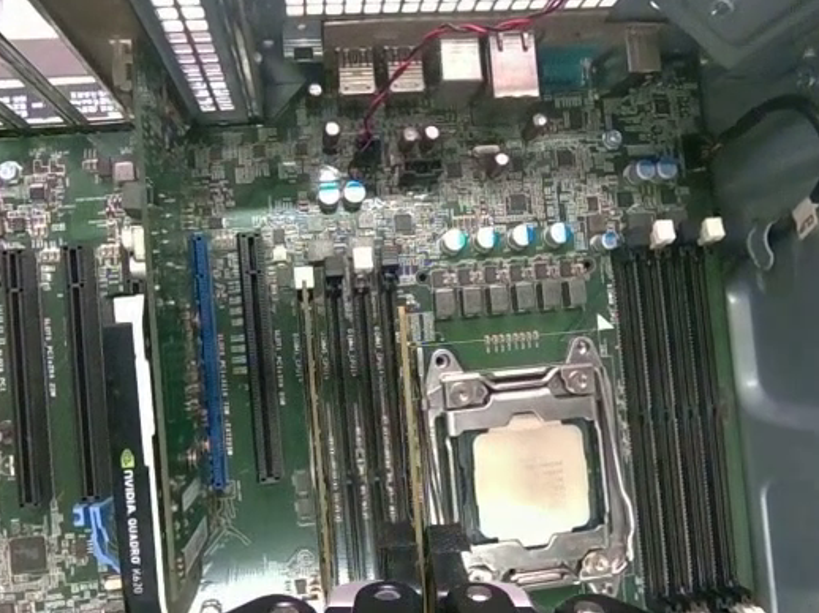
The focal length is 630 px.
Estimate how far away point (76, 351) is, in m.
0.221
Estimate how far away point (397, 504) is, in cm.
23.2
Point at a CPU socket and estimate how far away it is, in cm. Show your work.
Position in the image: (527, 465)
Opposite edges: (524, 368), (534, 587)
Apparent size = √((534 - 524)² + (587 - 368)²) = 219 px
Real size ≈ 8.2 cm
Depth = focal length × real size / apparent size = 630 × 8.2 / 219 = 23.6 cm
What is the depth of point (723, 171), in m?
0.248
